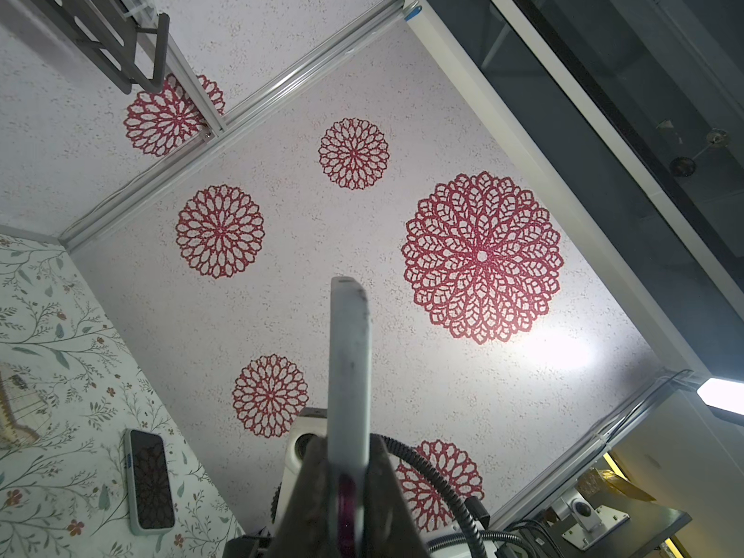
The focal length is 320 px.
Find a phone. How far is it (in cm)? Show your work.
Pixel: (151, 506)
Endpoints: (127, 482), (168, 478)
Size in pixels = sqrt((168 - 127)^2 + (482 - 478)^2) = 41 px
True size ≈ 6.4 cm
Depth = focal length * true size / size in pixels = 320 * 6.4 / 41 = 50.0 cm
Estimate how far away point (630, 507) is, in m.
0.648
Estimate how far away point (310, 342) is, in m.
0.723
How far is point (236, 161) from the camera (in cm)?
74.9
